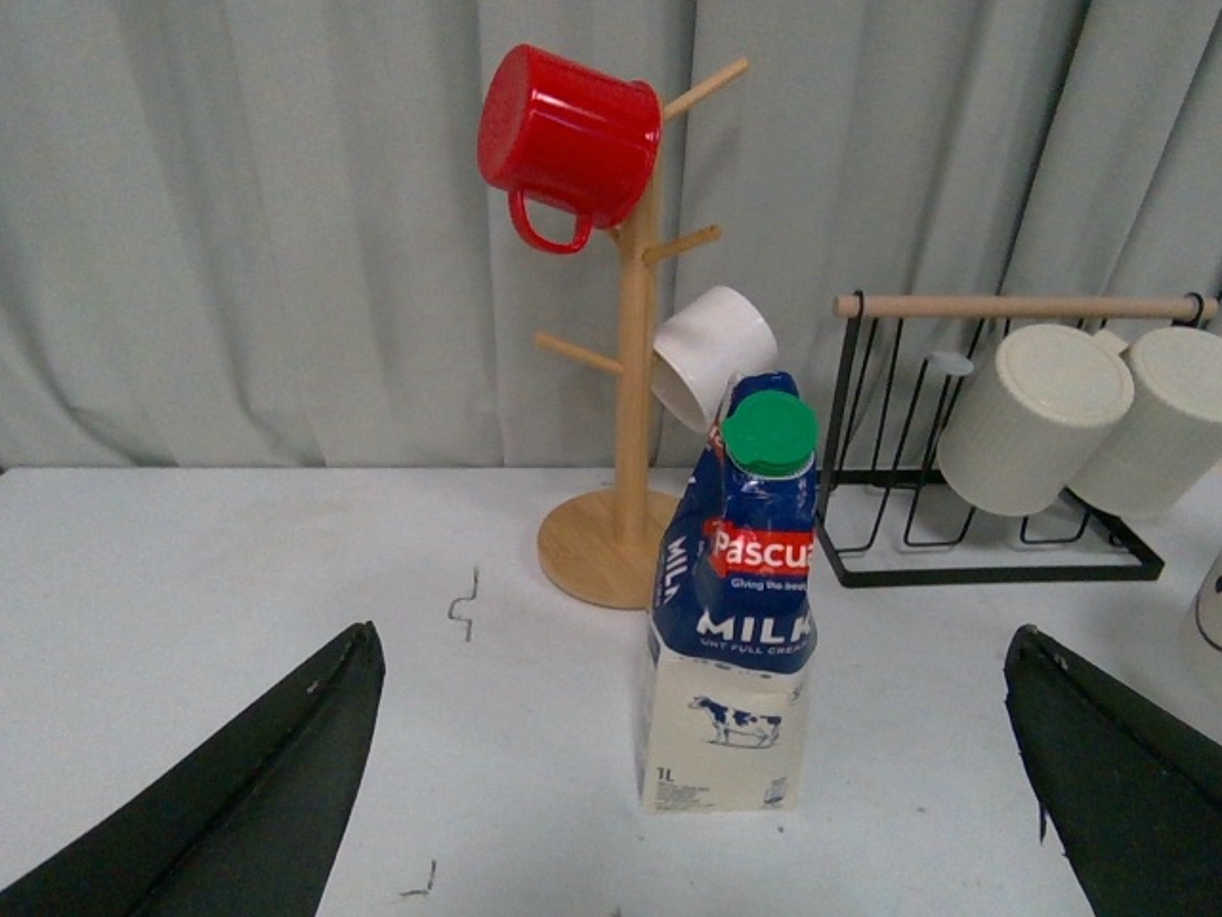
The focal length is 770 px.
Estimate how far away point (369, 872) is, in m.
0.331
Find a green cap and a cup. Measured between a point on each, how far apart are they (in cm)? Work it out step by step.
Green cap: pixel (770, 430), depth ≈ 26.2 cm
Cup: pixel (569, 134), depth ≈ 34.9 cm
Gap across the image ≈ 15.8 cm
Depth gap = 34.9 - 26.2 = 8.7 cm
Total distance = √(gap across the image² + depth gap²) = √(15.8² + 8.7²) = 18.0 cm
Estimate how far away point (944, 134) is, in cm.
48.2
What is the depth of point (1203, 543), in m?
0.564
